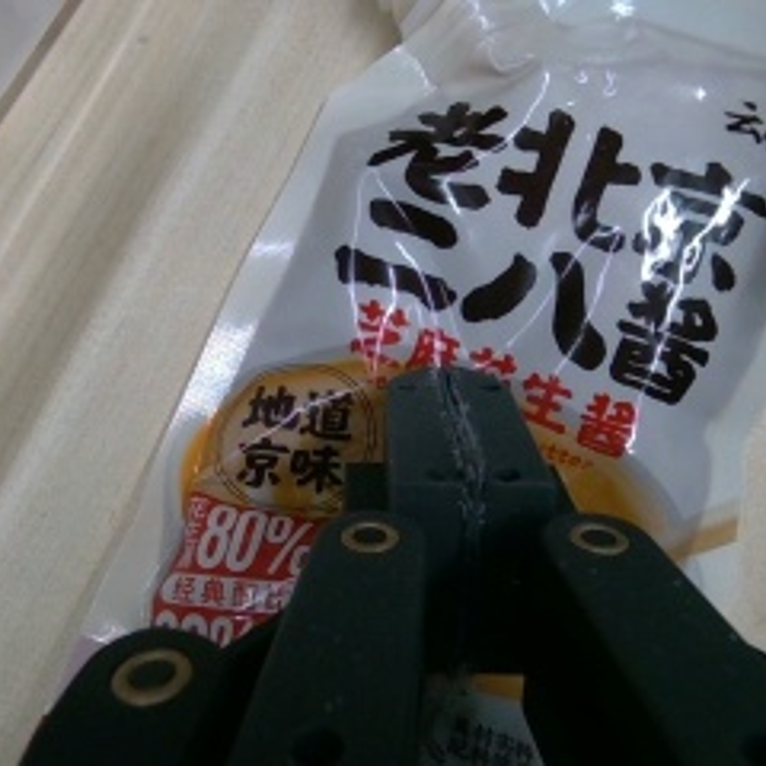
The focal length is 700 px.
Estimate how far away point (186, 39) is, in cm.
12.6
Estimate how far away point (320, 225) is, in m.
0.11
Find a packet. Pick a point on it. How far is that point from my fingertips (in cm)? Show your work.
Where the fingertips would meet: pixel (439, 429), depth ≈ 11.4 cm
Packet: pixel (540, 225), depth ≈ 10.4 cm
Forward = object depth − fingertip depth = 10.4 − 11.4 = -1.0 cm
Right of the fingertips ≈ 1.5 cm
Down from the fingertips ≈ -3.1 cm
Total distance = √(forward² + right² + down²) = √((-1.0)² + 1.5² + (-3.1)²) = 3.6 cm
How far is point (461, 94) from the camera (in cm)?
11.2
